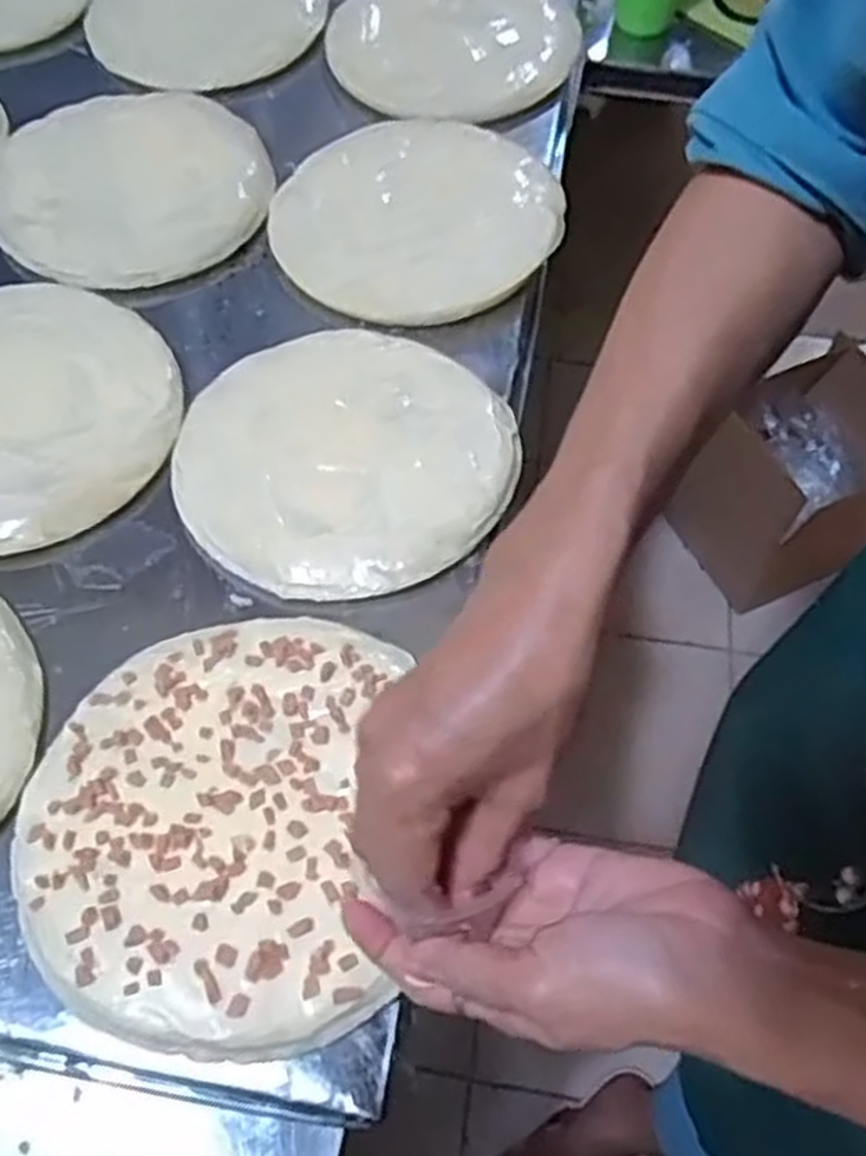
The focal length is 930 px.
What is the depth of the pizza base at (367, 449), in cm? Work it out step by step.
Edge pixels: (170, 460), (522, 460)
Actual size ≈ 20.8 cm
Size in the image = 522 - 170 = 352 px
Distance from the camera = focal length * actual size / size in the image = 930 * 20.8 / 352 = 55.0 cm
